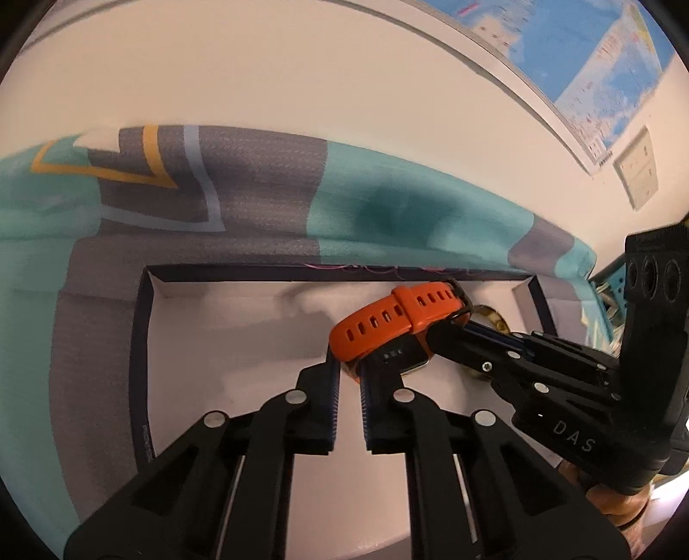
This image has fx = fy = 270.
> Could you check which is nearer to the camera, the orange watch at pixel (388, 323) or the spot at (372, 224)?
The orange watch at pixel (388, 323).
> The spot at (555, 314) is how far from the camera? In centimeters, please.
About 24.4cm.
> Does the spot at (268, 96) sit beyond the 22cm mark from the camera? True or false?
False.
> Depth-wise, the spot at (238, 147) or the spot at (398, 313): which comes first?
The spot at (398, 313).
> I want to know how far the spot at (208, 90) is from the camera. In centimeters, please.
About 11.2cm.
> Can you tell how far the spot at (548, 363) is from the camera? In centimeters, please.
About 11.1cm.
